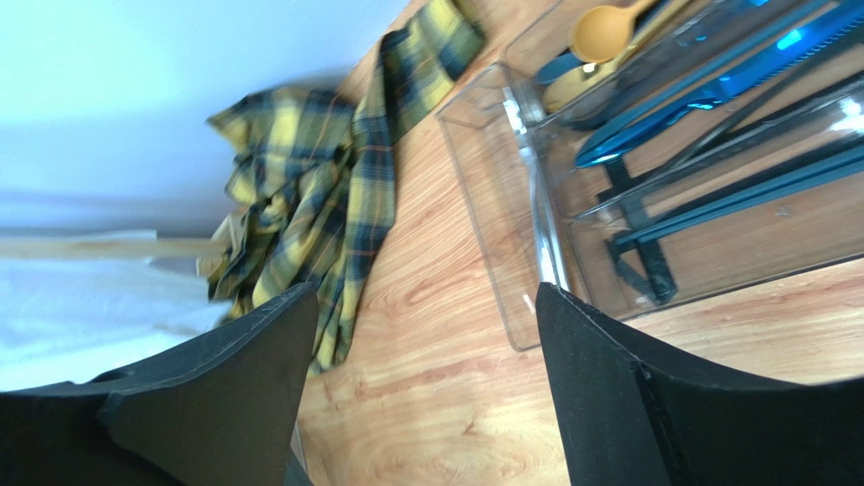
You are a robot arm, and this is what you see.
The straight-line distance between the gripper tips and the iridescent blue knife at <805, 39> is 30.0 cm.
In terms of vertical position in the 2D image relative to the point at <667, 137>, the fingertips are further down.
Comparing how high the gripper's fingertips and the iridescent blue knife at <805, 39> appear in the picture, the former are lower.
